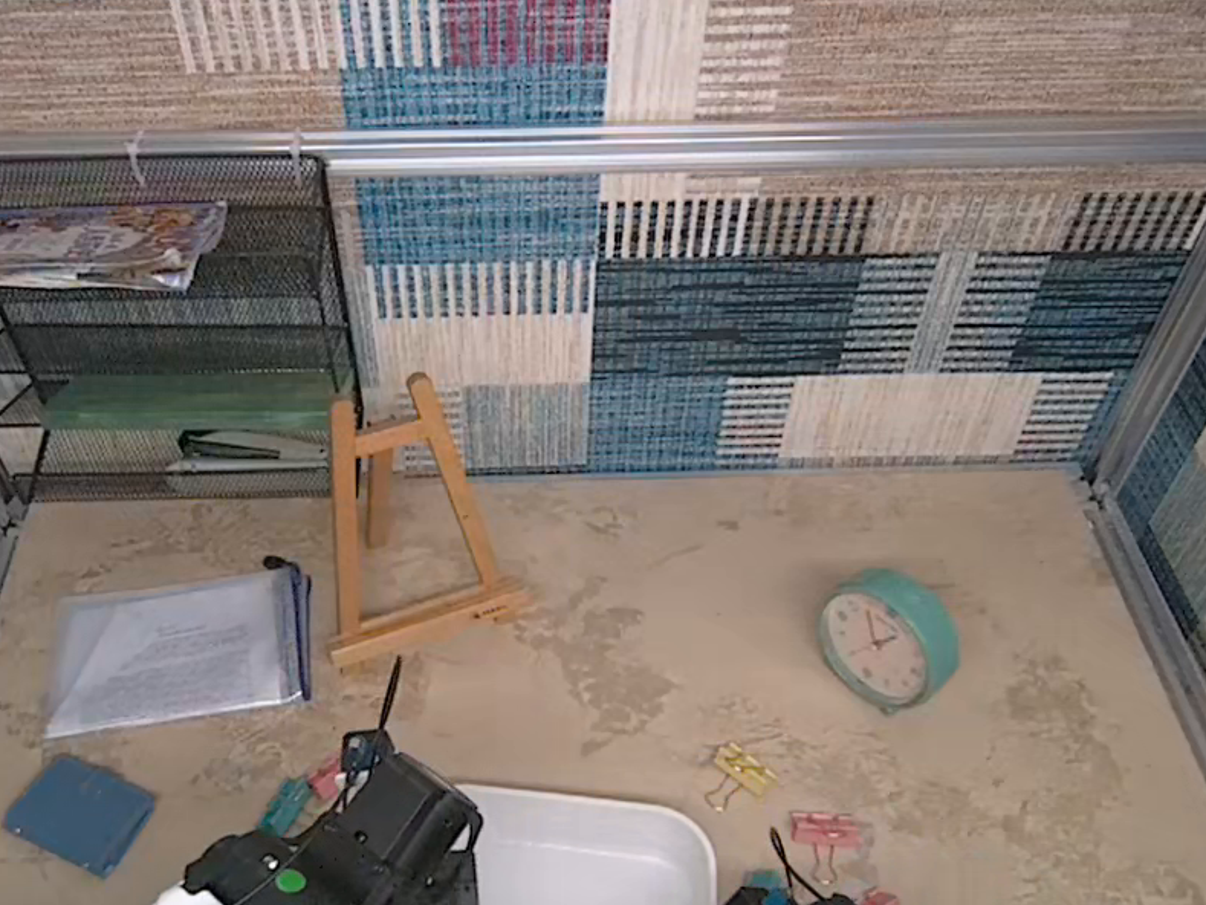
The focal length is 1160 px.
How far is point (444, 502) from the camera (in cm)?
120.9
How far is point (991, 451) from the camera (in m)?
1.252
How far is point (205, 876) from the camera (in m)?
0.568
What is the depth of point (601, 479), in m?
1.259
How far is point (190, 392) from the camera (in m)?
1.128
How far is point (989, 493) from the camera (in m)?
1.223
